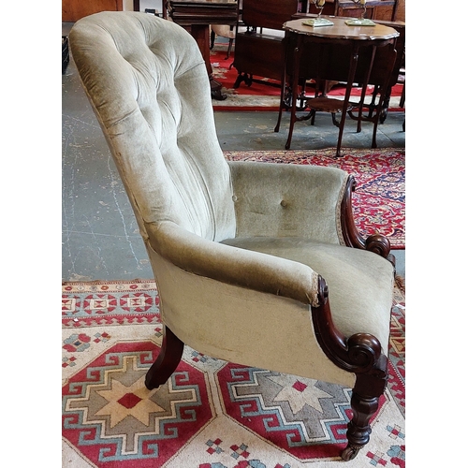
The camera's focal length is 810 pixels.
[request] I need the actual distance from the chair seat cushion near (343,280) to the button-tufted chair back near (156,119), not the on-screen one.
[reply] 0.57 m
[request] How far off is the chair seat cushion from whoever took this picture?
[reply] 1.86 m
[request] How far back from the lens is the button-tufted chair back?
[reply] 1.90 m
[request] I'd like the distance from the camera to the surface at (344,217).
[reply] 2.04 m
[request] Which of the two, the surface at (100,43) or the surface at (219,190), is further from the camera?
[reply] the surface at (219,190)
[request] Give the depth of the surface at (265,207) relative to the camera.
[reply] 2.09 m
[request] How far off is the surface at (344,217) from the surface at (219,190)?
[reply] 0.32 m
